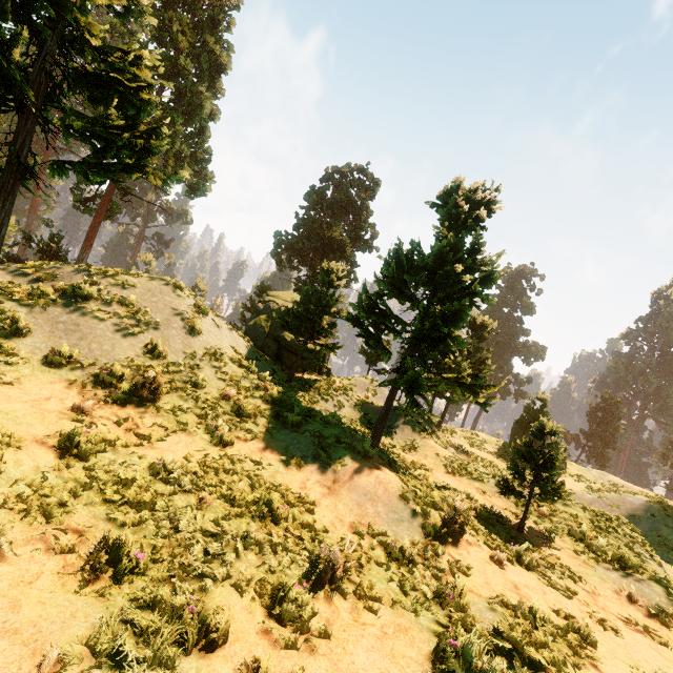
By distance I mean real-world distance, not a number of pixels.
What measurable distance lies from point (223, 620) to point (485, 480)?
1265cm

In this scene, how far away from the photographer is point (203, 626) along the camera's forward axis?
364cm

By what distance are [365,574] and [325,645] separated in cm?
163

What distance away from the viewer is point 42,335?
8875 millimetres

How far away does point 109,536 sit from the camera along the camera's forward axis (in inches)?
173

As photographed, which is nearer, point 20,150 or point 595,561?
point 20,150

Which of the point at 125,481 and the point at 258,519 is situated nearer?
the point at 125,481

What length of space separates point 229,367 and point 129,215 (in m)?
83.1

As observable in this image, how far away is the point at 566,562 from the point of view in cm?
939

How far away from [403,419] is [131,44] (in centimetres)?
1728

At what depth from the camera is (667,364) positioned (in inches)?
2842

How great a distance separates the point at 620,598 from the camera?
8234mm

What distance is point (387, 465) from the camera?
9992 mm

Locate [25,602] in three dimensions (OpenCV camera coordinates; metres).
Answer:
(-3.16, 2.70, 3.42)

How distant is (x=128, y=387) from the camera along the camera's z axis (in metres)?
8.24

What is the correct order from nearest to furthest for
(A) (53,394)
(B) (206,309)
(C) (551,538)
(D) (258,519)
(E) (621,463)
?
1. (D) (258,519)
2. (A) (53,394)
3. (C) (551,538)
4. (B) (206,309)
5. (E) (621,463)

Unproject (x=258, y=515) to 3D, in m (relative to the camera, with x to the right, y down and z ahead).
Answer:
(-1.46, 3.34, 6.26)

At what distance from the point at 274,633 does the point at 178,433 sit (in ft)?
16.4

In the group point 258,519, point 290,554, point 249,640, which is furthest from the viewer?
point 258,519

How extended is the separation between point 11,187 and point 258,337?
11438 millimetres

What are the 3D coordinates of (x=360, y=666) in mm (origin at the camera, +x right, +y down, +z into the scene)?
(289, 4030, 4113)

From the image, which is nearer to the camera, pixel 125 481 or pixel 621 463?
pixel 125 481

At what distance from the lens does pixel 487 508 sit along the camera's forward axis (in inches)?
455
